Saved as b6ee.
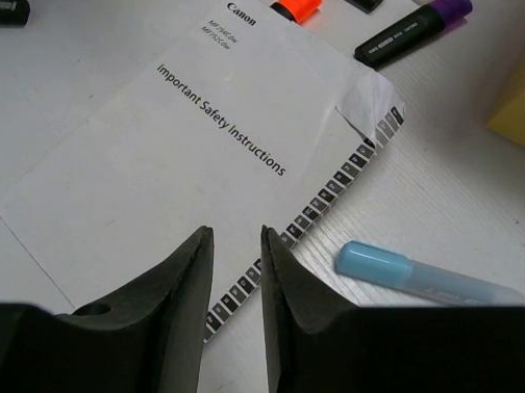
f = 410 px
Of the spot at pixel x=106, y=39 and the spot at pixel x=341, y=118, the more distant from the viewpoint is the spot at pixel x=106, y=39.
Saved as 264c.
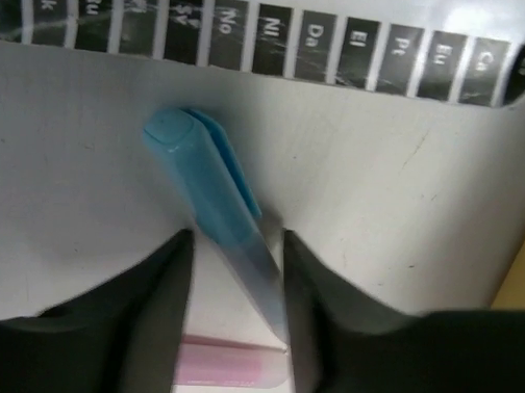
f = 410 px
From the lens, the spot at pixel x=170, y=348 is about 0.105m away.
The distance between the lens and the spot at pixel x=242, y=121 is 0.120m.
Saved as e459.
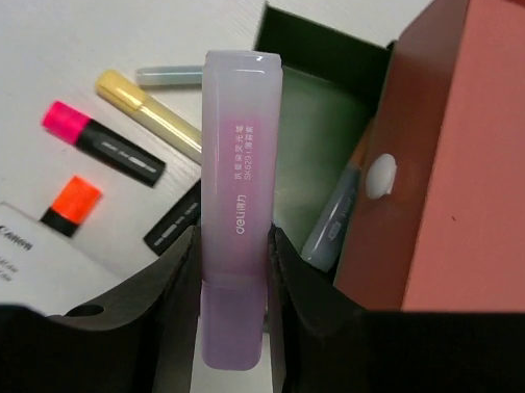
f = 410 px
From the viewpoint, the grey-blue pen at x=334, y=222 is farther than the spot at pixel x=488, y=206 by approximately 0.122m.
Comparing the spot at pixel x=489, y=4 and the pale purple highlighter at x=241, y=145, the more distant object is the spot at pixel x=489, y=4.
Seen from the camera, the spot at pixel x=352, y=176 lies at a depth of 0.282m.
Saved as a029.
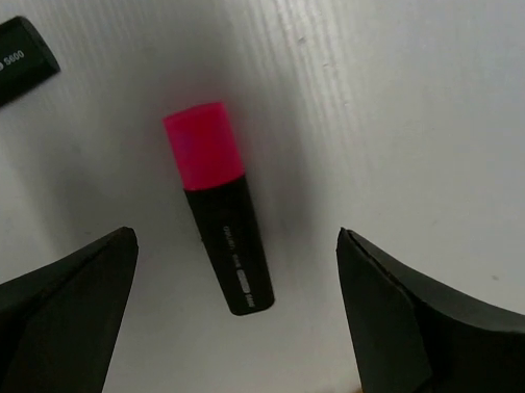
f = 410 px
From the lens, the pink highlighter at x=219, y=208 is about 0.175m away.
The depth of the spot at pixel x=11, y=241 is 0.192m.
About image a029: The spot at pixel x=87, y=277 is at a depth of 0.103m.
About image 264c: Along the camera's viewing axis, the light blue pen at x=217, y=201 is 0.111m out.
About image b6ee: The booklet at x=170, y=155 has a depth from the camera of 0.294m.
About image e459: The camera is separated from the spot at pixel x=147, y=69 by 0.346m.
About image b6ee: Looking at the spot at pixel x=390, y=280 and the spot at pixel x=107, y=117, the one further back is the spot at pixel x=107, y=117.
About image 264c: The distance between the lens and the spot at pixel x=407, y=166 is 0.144m.
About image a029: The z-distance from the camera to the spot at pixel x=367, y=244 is 0.127m.
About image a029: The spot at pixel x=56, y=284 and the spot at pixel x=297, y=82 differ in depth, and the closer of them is the spot at pixel x=56, y=284.
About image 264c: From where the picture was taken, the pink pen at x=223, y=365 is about 0.199m away.
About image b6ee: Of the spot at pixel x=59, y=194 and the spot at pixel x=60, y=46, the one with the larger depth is the spot at pixel x=60, y=46.
